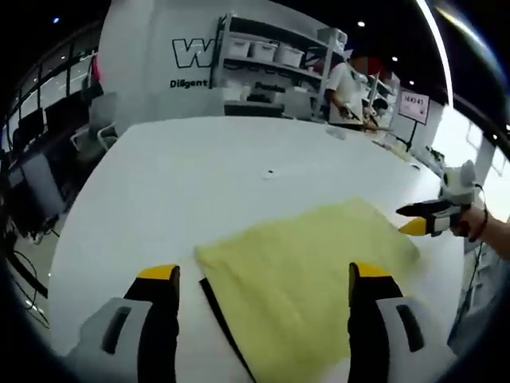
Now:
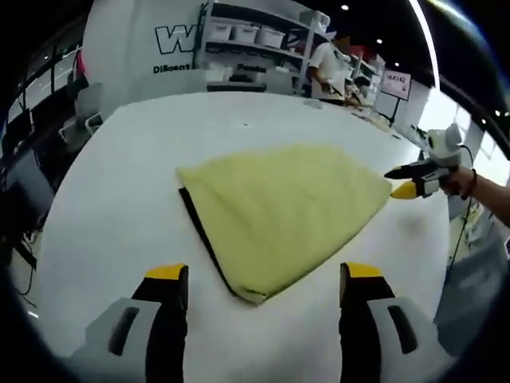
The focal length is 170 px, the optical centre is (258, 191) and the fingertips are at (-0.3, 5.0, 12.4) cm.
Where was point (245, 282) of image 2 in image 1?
[268, 374]
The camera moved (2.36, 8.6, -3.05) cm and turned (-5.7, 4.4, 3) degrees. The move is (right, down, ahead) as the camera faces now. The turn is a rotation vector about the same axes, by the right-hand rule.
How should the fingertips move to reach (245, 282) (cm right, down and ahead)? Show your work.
Match in image 1: (268, 374)
Lens distortion: too large to triangulate
Estimated depth: about 13.4 cm
Right of the camera: about -1.2 cm
Down from the camera: about 8.0 cm
Offset = (right, down, depth) - fingertips = (-1.2, 8.0, 13.4) - (-0.3, 5.0, 12.4) = (-0.9, 3.0, 1.0) cm
Between the fingers? no
